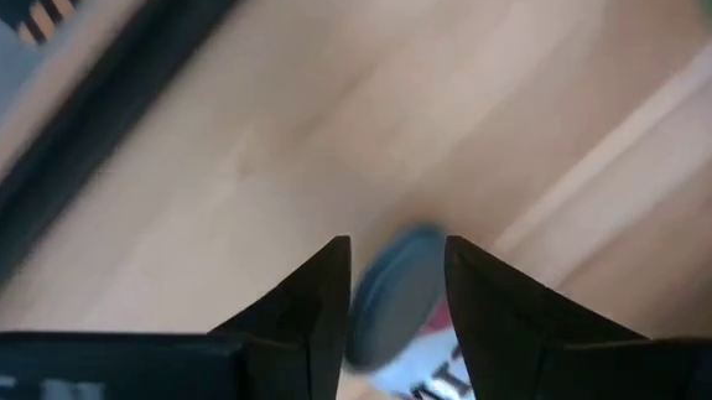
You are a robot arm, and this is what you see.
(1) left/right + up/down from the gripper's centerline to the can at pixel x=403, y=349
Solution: 1.0 cm to the right, 7.9 cm down.
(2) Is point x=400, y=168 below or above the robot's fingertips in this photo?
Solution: Above.
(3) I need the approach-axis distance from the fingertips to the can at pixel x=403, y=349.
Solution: 4.8 cm.
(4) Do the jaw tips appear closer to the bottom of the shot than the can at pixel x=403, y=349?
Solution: No.
